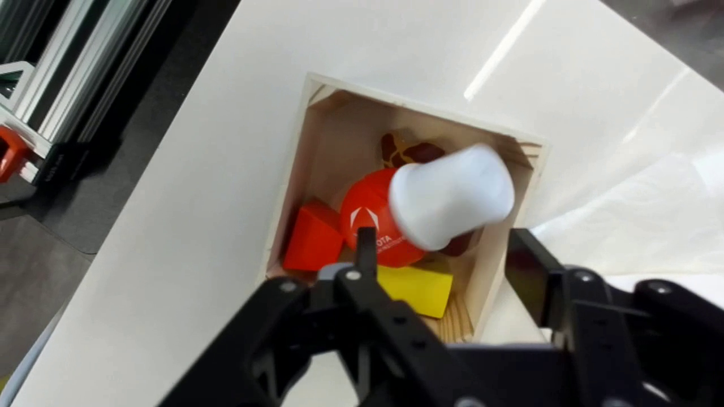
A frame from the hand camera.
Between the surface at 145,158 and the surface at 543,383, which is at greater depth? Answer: The surface at 145,158
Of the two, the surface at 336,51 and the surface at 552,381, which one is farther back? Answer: The surface at 336,51
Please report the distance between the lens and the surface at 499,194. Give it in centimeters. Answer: Approximately 20.9 cm
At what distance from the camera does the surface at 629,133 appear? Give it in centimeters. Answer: Approximately 26.3 cm
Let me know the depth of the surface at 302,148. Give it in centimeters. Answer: Approximately 23.5 cm
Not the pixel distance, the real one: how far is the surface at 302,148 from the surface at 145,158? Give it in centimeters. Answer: Approximately 17.2 cm
